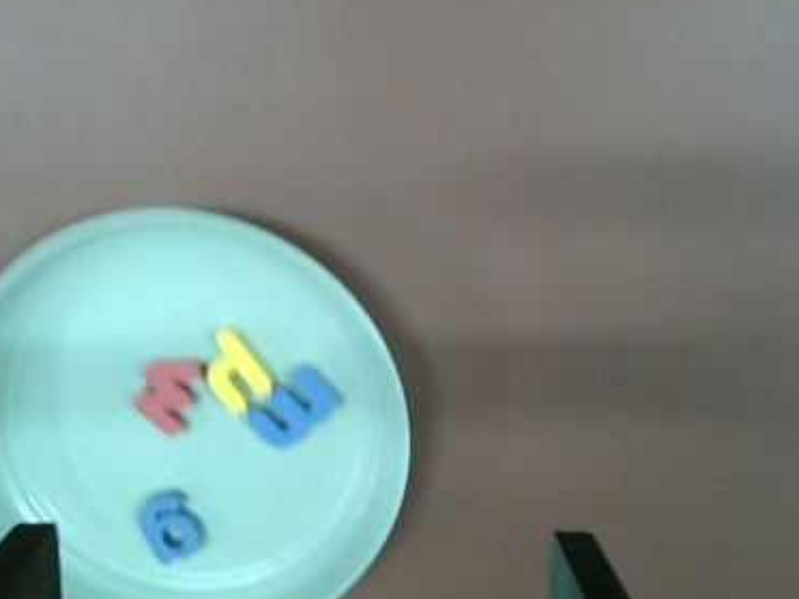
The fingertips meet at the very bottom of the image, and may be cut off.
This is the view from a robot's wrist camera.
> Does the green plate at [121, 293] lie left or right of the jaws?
I'm going with left.
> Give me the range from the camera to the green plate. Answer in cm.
Somewhere near 36.5 cm.
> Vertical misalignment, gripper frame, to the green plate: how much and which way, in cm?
A correction of 2.9 cm up.
